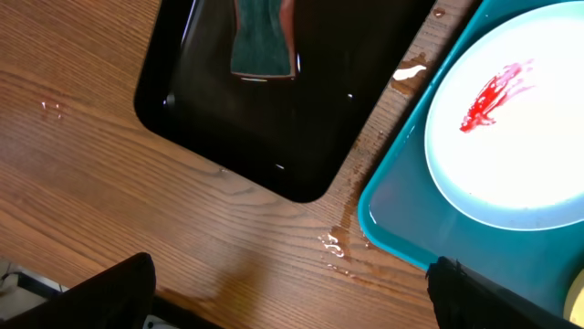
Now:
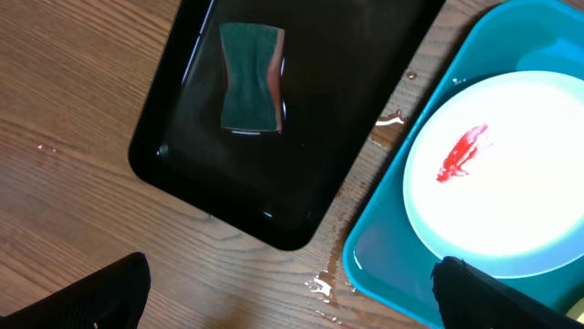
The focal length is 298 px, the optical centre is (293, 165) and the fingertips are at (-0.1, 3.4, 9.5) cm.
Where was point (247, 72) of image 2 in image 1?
[258, 10]
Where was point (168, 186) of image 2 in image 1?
[177, 138]
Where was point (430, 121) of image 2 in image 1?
[458, 62]
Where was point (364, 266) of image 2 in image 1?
[379, 220]
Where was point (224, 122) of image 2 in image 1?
[233, 66]
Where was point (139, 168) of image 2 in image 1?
[146, 119]
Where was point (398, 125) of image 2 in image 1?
[420, 71]
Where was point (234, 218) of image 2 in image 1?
[247, 171]
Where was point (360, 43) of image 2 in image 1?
out of view
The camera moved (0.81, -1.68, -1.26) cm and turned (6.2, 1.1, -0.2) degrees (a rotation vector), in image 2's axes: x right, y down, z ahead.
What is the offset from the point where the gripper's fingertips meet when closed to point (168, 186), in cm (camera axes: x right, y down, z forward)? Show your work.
Same point in image 1: (177, 138)
Lens distortion: small, but the shift is too small to rely on once the turn is undone
Depth by eye ≈ 30.0 cm
Right of the camera = (x - centre x) × depth / focal length = (168 - 293) × 30.0 / 298 = -12.6 cm
Down from the camera = (y - centre y) × depth / focal length = (186 - 165) × 30.0 / 298 = 2.1 cm
Offset = (right, down, depth) - fingertips = (-12.6, 2.1, 30.0) - (-0.1, 3.4, 9.5) = (-12.5, -1.3, 20.5) cm
Is that point where the fingertips would close? no
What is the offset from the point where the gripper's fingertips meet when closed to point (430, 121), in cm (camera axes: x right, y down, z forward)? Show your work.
Same point in image 1: (458, 62)
Lens distortion: small
With the camera's turn undone = (458, 62) rotated by (-6.2, -1.1, 0.2) degrees = (446, 98)
Shift in y = 98 - 121 = -23 px
Pixels from centre = 98 - 165 = -67 px
Depth = (focal length × move down - pixels from centre × move ahead) / shift = (298 × (-1.68) - (-67) × (-1.26)) / (-23) = (-500.64 - 84.42) / (-23) = -585.06 / (-23) = 25.4 cm
Right of the camera = (x - centre x) × depth / focal length = (430 - 293) × 25.4 / 298 = 11.7 cm
Down from the camera = (y - centre y) × depth / focal length = (121 - 165) × 25.4 / 298 = -3.8 cm
Offset = (right, down, depth) - fingertips = (11.7, -3.8, 25.4) - (-0.1, 3.4, 9.5) = (11.8, -7.2, 15.9) cm
Is that point where the fingertips would close? no
